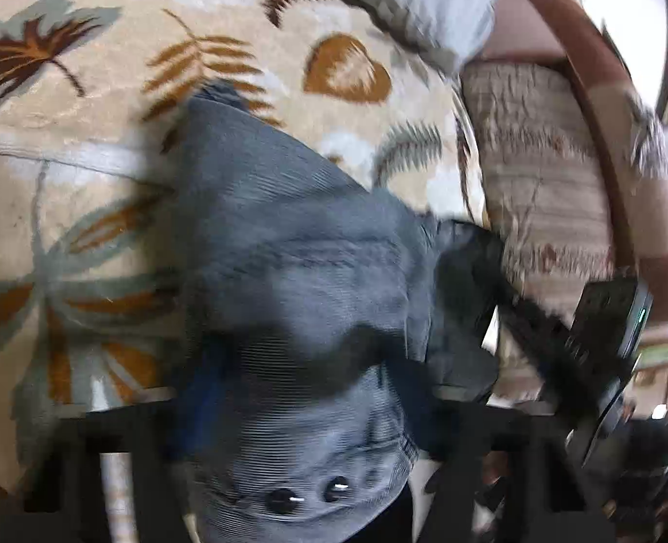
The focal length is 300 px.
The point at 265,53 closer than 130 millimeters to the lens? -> Nope
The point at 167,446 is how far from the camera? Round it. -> 6 centimeters
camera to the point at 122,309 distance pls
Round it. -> 12 centimeters
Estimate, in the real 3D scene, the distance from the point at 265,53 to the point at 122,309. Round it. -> 22 centimeters
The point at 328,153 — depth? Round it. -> 23 centimeters
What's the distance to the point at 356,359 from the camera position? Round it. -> 12 centimeters
